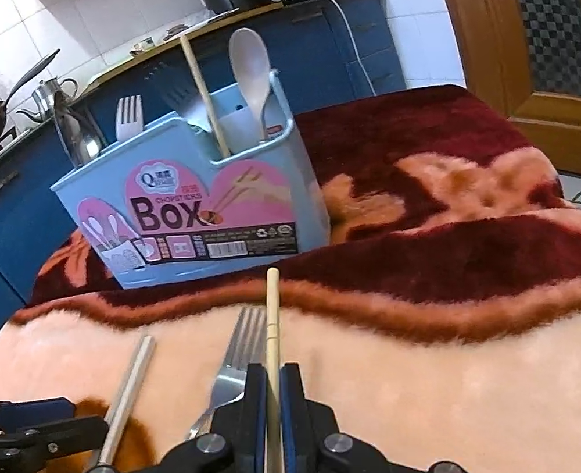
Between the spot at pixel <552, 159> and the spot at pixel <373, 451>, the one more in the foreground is the spot at pixel <373, 451>.
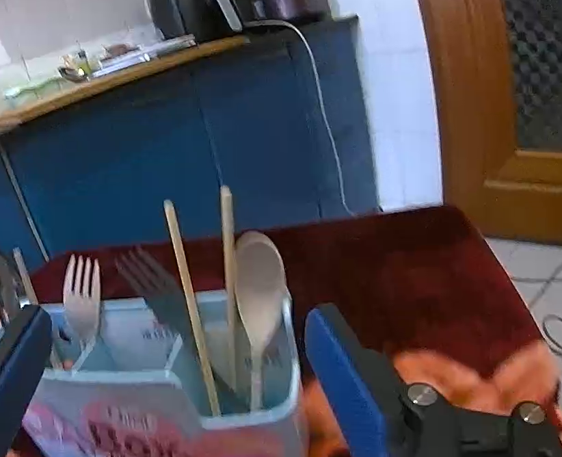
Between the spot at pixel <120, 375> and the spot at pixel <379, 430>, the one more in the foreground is the spot at pixel <379, 430>.
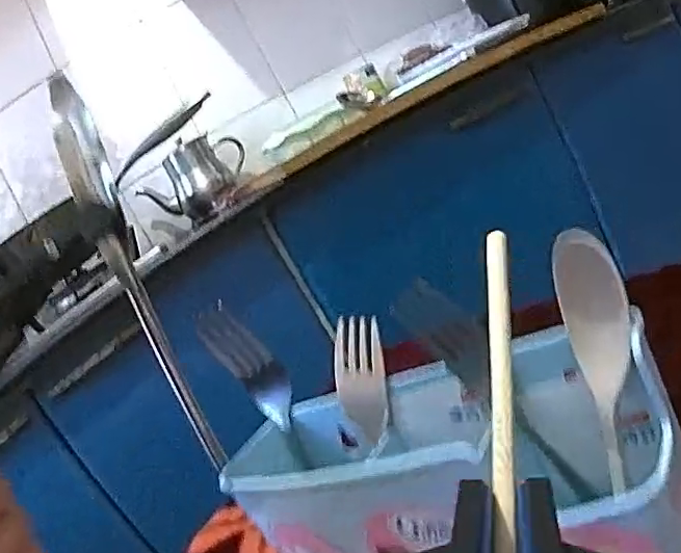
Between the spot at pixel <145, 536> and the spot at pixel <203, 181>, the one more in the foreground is the spot at pixel <145, 536>.
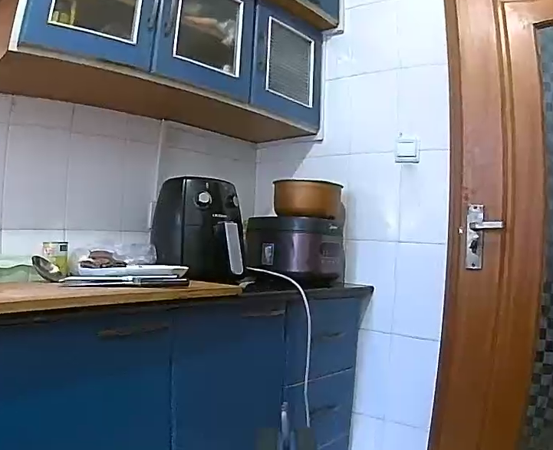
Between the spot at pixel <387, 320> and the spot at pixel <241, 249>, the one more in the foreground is the spot at pixel <241, 249>.
